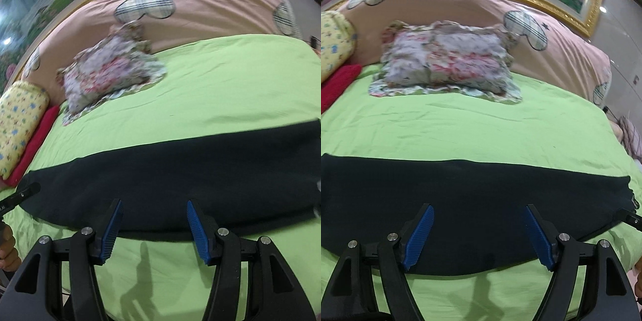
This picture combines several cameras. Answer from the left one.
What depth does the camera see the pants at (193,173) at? around 18.1 cm
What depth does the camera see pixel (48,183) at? around 30.1 cm
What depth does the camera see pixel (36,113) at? around 55.6 cm
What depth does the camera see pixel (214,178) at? around 16.4 cm
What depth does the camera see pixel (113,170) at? around 23.9 cm
